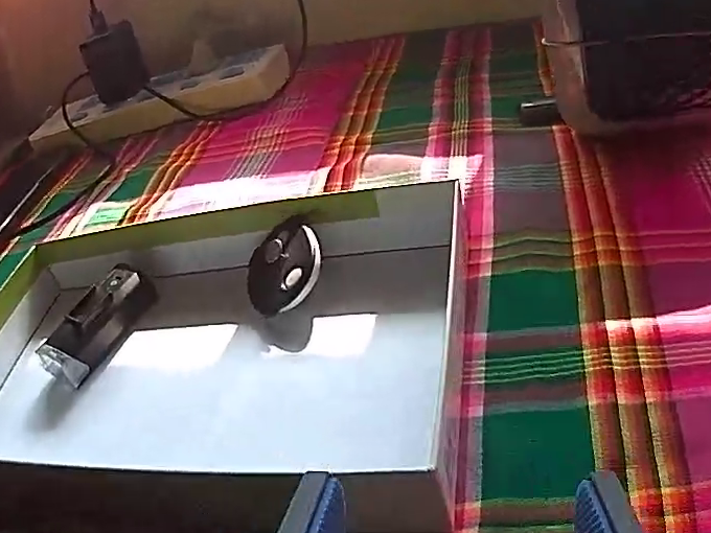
**Question:** If you tore the picture into two strips with a vertical tear separating the charger from the black round key fob, which strip would the charger be on, the left or right strip?
**Answer:** left

**Question:** Cutting a strip off one side of this photo to lose the charger but keep the black round key fob, which side should I cut, right or left?
**Answer:** left

